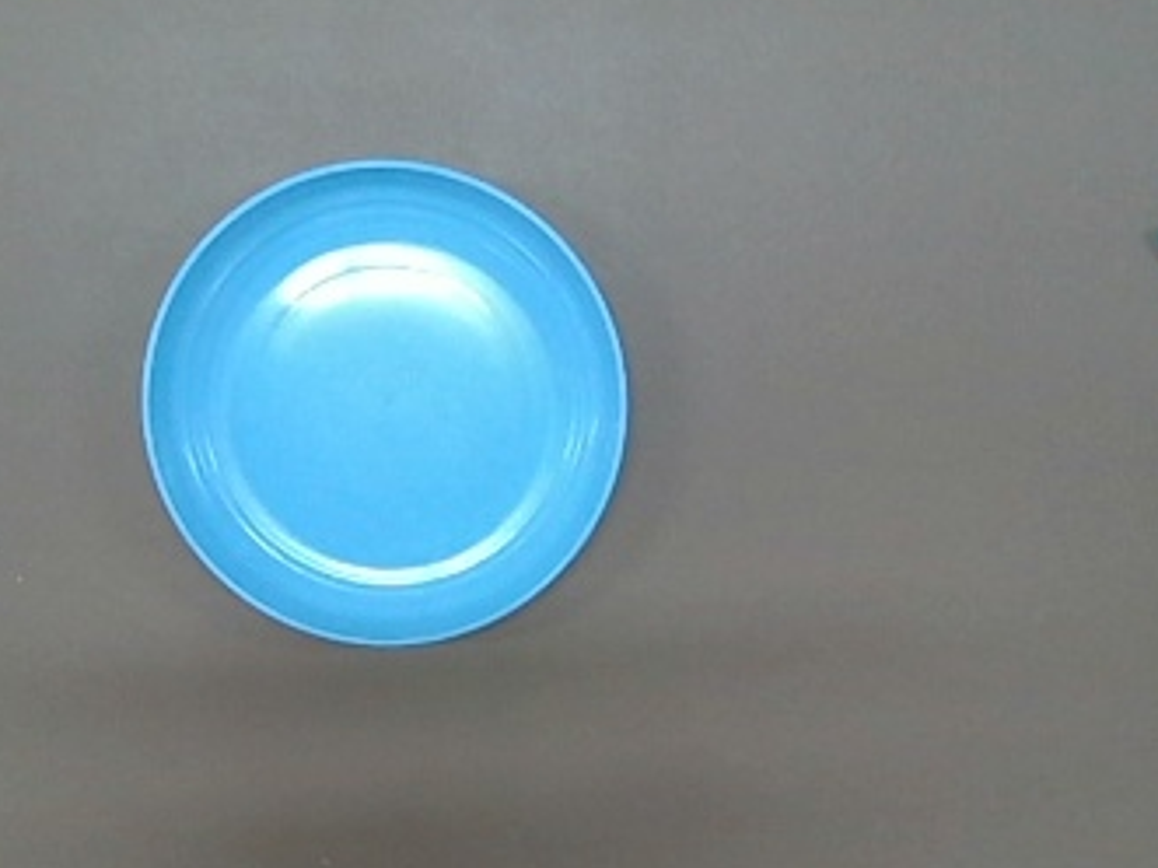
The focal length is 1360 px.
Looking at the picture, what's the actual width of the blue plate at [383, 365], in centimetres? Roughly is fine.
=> roughly 20 cm
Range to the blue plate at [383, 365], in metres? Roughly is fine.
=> roughly 0.57 m
